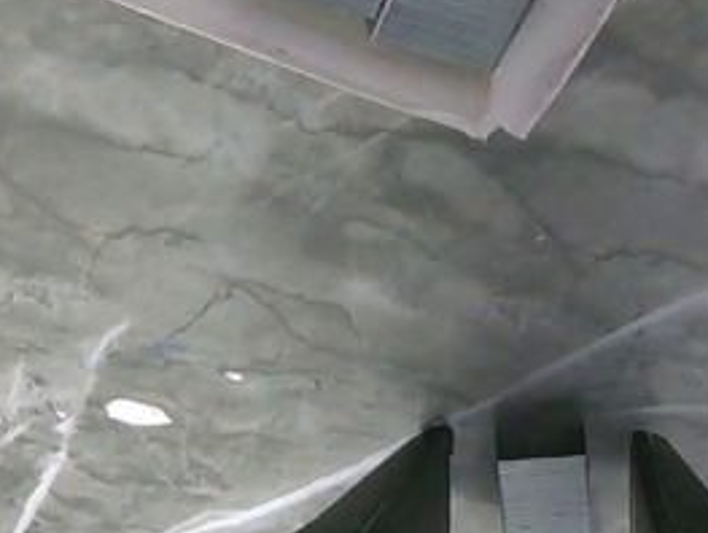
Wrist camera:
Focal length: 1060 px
Let me know the depth of the surface at 362,437. Round it. 0.15 m.
Looking at this photo, what's the depth of the surface at 380,380? Round it. 0.14 m.
From the camera's viewpoint, is the surface at 138,410 closer in than the surface at 477,98? (yes/no) No.
How much distance separates the camera from the surface at 254,60? Round it. 0.11 m.
Say the depth of the surface at 574,512. Round it. 0.15 m.
If you stretched a string from the surface at 254,60 straight to the surface at 95,413, how long would it be? Round it. 0.06 m.
Looking at this photo, what's the depth of the surface at 95,413? Round it. 0.15 m.
